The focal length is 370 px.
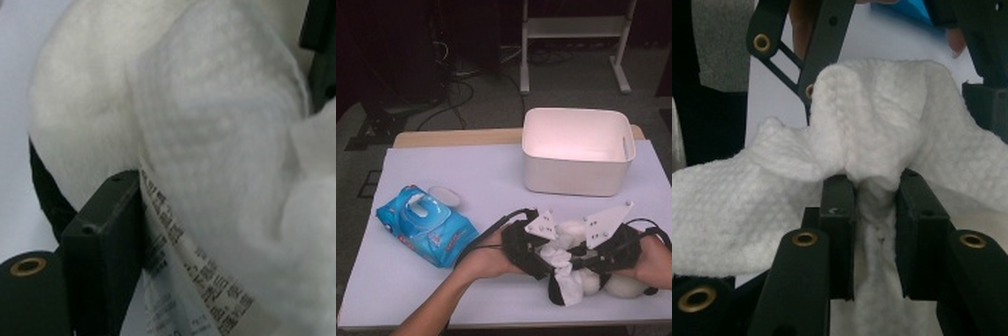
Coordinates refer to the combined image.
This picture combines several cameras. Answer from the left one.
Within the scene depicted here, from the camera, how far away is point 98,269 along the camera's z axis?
77mm

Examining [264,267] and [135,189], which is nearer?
[264,267]

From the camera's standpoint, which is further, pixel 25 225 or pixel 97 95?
pixel 25 225

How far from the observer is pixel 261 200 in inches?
2.67

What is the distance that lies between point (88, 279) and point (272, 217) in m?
0.040

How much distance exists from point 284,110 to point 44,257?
57mm

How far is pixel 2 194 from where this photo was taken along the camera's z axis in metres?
0.219

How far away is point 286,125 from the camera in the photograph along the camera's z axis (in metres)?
0.071

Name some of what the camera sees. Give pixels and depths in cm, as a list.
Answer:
- white plush [90, 93]: 9.9 cm

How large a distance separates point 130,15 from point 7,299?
0.226 ft

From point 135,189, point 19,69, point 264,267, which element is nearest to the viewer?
point 264,267

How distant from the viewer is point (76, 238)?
0.251 ft

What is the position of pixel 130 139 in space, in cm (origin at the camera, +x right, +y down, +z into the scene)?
(-0.9, -0.8, 9.9)

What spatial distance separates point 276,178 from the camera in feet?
0.223

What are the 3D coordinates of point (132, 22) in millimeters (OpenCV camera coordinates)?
(-8, -36, 93)

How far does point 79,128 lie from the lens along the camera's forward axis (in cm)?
10.2

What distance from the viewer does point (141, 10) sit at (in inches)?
3.70

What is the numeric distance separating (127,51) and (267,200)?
0.052 metres
